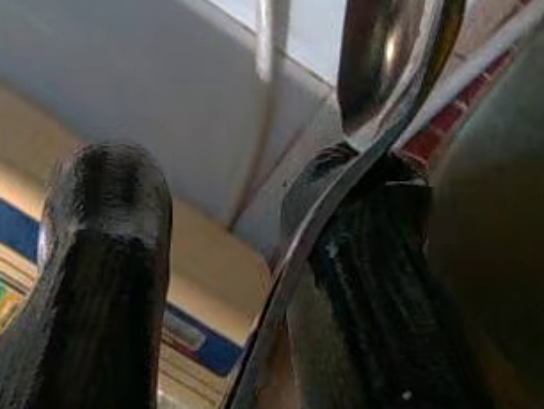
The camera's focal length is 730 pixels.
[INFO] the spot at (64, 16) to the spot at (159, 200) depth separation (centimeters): 36.9
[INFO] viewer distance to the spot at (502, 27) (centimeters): 38.0
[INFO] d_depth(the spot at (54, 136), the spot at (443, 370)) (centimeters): 31.8
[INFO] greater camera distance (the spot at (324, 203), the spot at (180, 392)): spot at (180, 392)
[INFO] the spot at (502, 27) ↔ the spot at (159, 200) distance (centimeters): 32.7
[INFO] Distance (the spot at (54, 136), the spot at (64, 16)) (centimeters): 11.9
